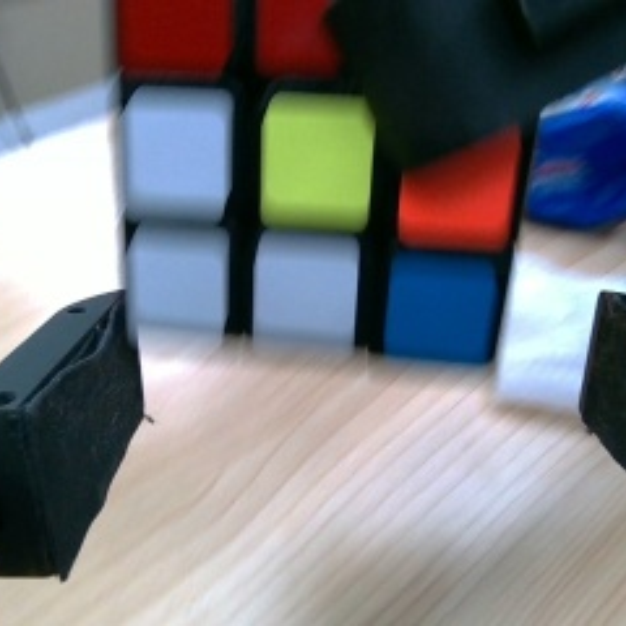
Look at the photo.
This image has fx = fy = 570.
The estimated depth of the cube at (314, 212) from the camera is 8.7 cm.
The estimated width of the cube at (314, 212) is 1.6 cm.
